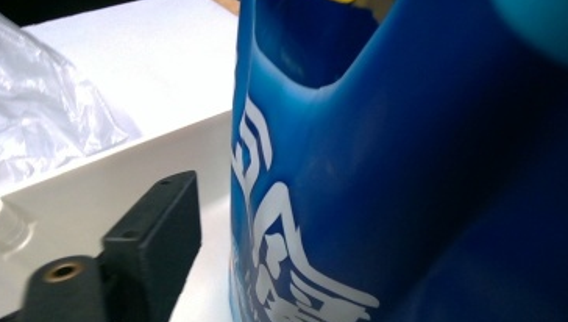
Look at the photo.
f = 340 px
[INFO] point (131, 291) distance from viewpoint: 7 cm.
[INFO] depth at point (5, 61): 25 cm.
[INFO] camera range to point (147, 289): 7 cm.
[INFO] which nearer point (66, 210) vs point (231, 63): Point (66, 210).
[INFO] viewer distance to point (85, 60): 40 cm.
